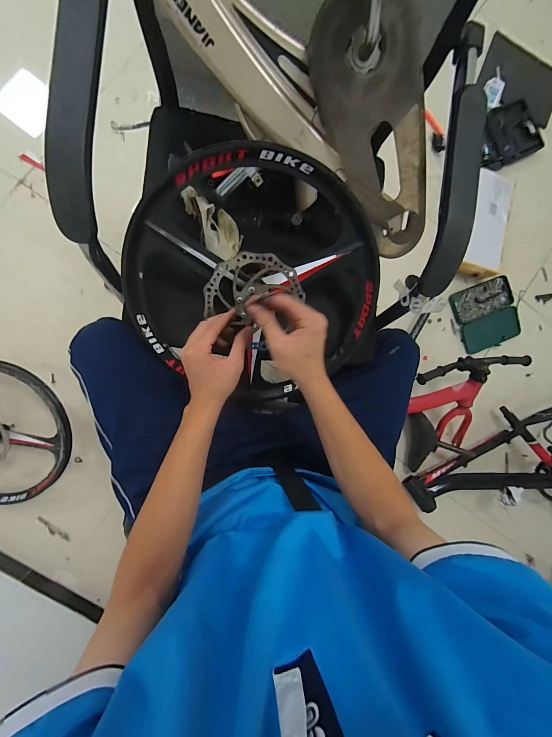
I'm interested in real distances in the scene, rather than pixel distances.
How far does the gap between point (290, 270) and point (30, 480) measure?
1.058 m

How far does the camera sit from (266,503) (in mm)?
442

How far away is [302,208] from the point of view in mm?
525

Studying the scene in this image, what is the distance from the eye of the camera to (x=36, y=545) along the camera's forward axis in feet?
2.928

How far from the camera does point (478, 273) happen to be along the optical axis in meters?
1.113

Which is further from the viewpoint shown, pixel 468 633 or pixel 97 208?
pixel 97 208

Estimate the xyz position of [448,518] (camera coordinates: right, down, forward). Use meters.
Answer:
(0.584, 0.507, 1.016)

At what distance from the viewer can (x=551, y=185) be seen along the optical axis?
126.0 cm

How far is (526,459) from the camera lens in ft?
4.009

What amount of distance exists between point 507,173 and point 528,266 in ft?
1.181

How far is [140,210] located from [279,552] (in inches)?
18.88

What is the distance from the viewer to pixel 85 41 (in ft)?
1.077

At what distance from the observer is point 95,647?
272mm

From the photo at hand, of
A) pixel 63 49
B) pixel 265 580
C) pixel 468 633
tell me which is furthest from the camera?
pixel 63 49

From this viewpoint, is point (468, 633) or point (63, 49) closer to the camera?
point (468, 633)

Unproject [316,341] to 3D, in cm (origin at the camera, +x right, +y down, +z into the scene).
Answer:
(4.9, -3.3, 36.9)

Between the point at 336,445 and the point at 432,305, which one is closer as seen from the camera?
the point at 336,445

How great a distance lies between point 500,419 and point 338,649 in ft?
3.954

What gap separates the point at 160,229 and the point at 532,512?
5.504 feet

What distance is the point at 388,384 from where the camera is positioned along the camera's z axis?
1.972 ft

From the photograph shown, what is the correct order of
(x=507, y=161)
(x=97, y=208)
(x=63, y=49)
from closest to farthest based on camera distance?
(x=63, y=49)
(x=97, y=208)
(x=507, y=161)

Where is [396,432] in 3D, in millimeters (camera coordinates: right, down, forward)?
(238, 127, 594)

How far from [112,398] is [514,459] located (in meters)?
1.484
